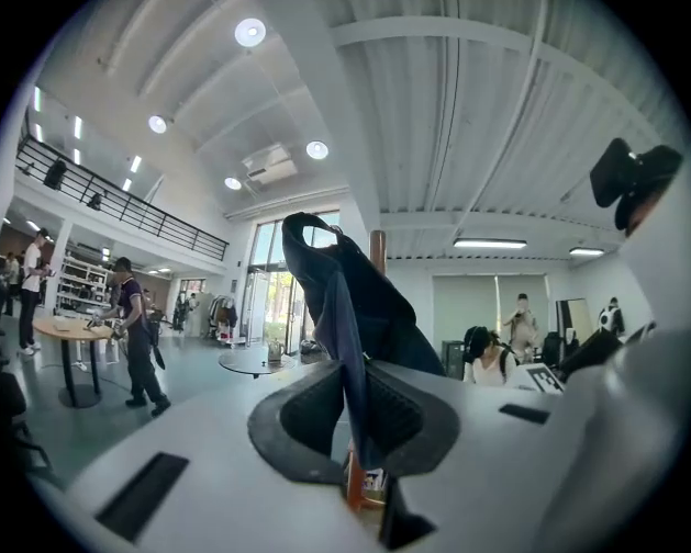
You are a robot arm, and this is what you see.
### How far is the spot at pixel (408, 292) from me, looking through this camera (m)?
3.922 m

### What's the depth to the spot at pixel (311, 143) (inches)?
136.0 in

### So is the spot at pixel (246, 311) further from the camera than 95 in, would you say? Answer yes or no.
yes

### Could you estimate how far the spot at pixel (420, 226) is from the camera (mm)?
2083 mm

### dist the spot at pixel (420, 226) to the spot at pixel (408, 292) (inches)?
86.4 in

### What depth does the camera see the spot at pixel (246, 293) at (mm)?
5488 mm

